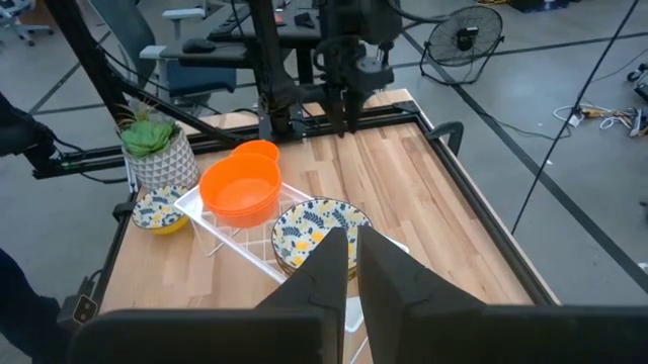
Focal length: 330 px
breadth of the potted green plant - 130 mm
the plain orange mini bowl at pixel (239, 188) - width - 116 mm
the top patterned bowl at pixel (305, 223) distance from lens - 432 mm
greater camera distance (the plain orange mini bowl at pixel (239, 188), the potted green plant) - the potted green plant
